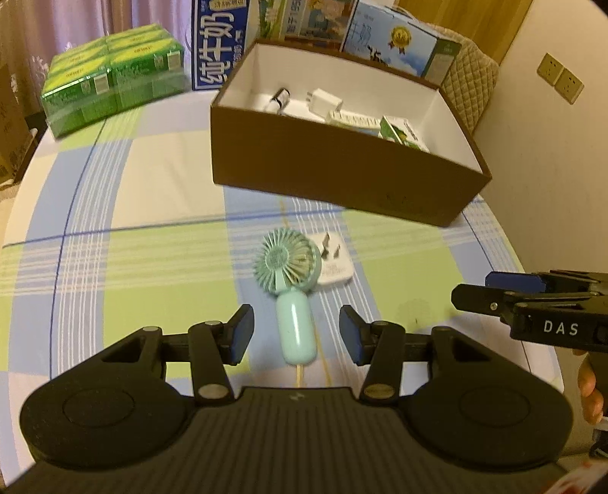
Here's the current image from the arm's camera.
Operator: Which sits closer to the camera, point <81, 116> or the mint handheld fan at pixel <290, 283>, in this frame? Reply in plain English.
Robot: Between point <81, 116> and the mint handheld fan at pixel <290, 283>, the lens is nearest to the mint handheld fan at pixel <290, 283>.
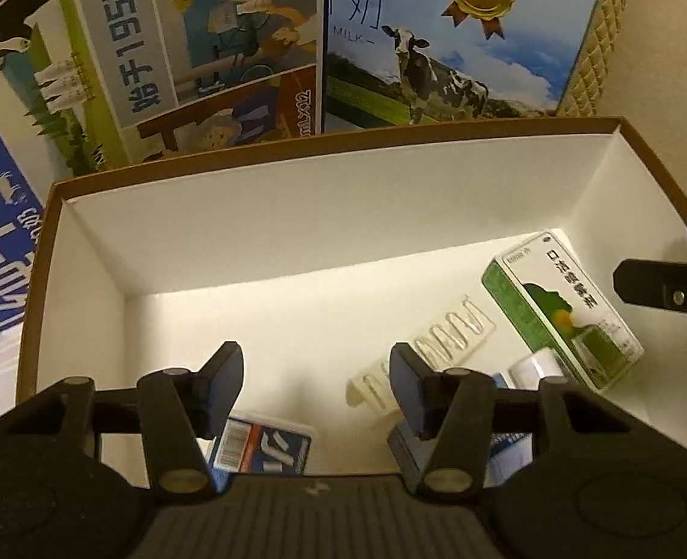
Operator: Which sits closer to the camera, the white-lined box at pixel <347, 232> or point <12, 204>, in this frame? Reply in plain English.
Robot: Between the white-lined box at pixel <347, 232> and point <12, 204>, the lens is nearest to point <12, 204>.
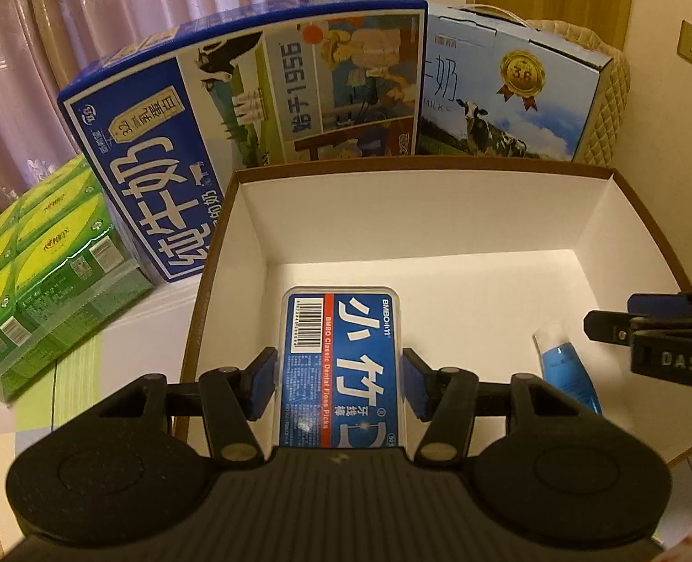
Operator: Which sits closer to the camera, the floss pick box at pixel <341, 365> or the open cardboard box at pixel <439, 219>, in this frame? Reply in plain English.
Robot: Between the floss pick box at pixel <341, 365> and the open cardboard box at pixel <439, 219>, the lens is nearest to the floss pick box.
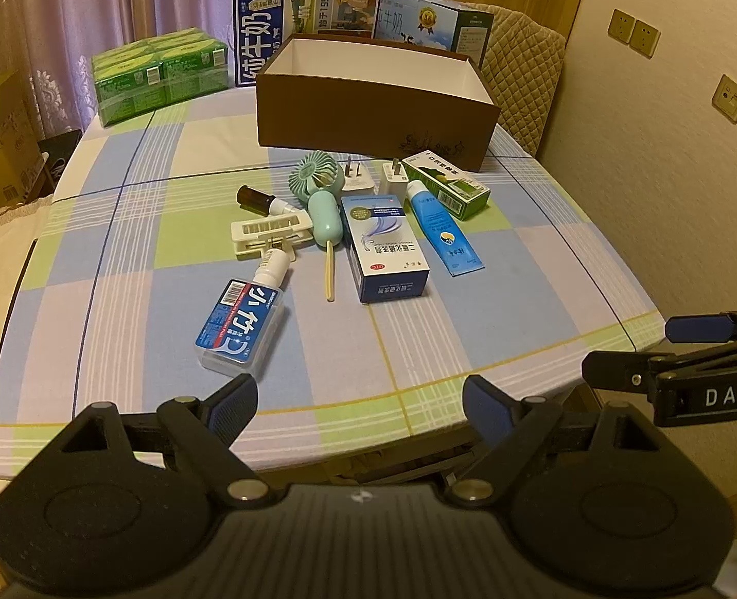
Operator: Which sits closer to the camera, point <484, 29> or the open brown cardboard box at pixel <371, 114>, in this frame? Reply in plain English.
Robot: Between point <484, 29> and the open brown cardboard box at pixel <371, 114>, the lens is nearest to the open brown cardboard box at pixel <371, 114>.
